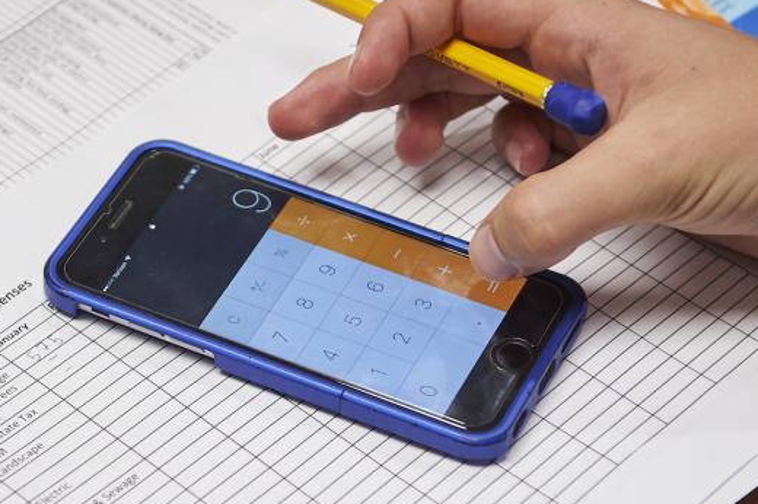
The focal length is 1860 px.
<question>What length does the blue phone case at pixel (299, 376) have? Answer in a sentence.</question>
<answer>It's about 14.0 cm long.</answer>
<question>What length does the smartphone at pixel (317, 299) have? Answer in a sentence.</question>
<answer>It's about 14.3 cm long.</answer>
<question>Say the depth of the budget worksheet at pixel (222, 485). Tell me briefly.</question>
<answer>51.3 cm.</answer>
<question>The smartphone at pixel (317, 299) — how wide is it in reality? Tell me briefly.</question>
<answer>Something like 5.7 cm.</answer>
